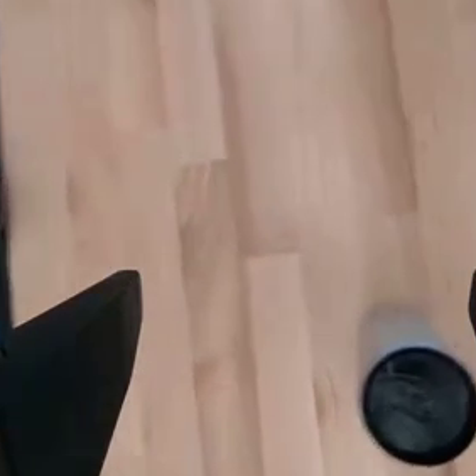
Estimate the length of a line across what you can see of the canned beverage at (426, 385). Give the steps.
Actual size ~ 4.9 cm
Endpoints: (363, 387), (472, 384)
Size in pixels = sqrt((472 - 363)**2 + (387 - 384)**2) = 109 px
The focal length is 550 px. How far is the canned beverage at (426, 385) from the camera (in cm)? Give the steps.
Depth = focal length * actual size / size in pixels = 550 * 4.9 / 109 = 24.7 cm
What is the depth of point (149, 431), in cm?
42.6
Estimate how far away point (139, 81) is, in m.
0.448
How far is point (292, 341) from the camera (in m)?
0.413
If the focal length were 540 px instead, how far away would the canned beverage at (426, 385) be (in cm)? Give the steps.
Depth = focal length * actual size / size in pixels = 540 * 4.9 / 109 = 24.3 cm
